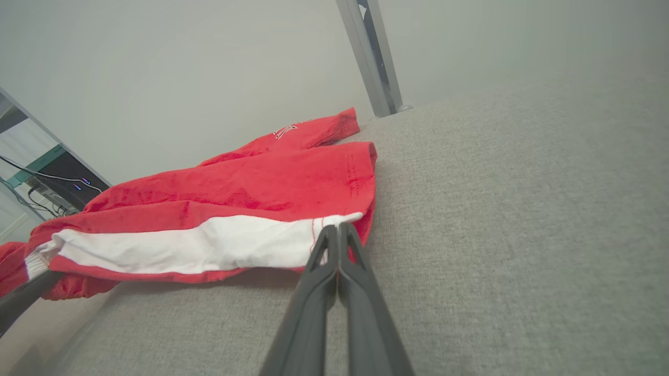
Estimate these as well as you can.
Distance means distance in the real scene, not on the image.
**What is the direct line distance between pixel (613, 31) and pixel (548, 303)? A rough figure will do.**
approx. 62 cm

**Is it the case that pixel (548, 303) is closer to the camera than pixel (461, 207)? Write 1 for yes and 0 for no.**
1

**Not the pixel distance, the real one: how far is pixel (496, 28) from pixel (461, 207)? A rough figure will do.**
approx. 49 cm

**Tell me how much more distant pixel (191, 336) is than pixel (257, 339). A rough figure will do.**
approx. 2 cm

